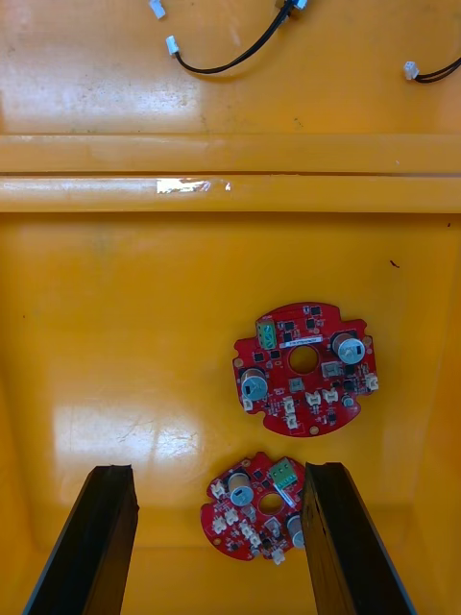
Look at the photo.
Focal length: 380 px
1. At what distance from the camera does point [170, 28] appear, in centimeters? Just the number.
19.5
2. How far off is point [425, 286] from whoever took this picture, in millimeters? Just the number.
239
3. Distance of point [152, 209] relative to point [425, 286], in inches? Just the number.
7.1
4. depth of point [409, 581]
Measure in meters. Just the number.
0.282
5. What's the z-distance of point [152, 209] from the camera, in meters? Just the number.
0.163
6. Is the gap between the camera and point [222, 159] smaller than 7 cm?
no
